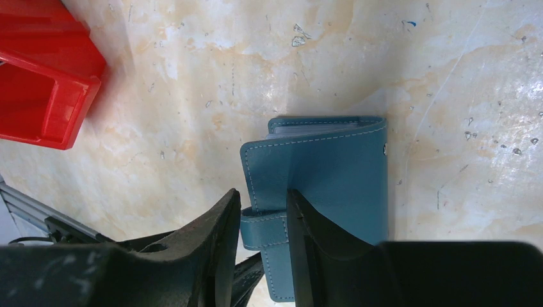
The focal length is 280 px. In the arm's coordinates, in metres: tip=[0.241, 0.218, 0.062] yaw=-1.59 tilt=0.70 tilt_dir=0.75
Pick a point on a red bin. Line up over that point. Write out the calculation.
Red bin: at (51, 59)
Spot straight below the gripper: (267, 191)
Offset right in the image: about -0.192 m
Offset up in the image: about 0.062 m
Image right, in the arm's axes = (cos(yaw), sin(yaw)) = (cos(-1.59), sin(-1.59)) = (-0.019, -1.000)
Image up, in the arm's axes = (-sin(yaw), cos(yaw)) = (1.000, -0.019)
Move = offset right * image right + offset up * image up = -0.192 * (-0.019, -1.000) + 0.062 * (1.000, -0.019) = (0.066, 0.191) m
Target = tip + move = (0.241, 0.218) + (0.066, 0.191) = (0.307, 0.409) m
Distance to move = sqrt(0.066^2 + 0.191^2) = 0.202 m
Lined up before moving (within 0.02 m)? 0.202 >= 0.02, so no
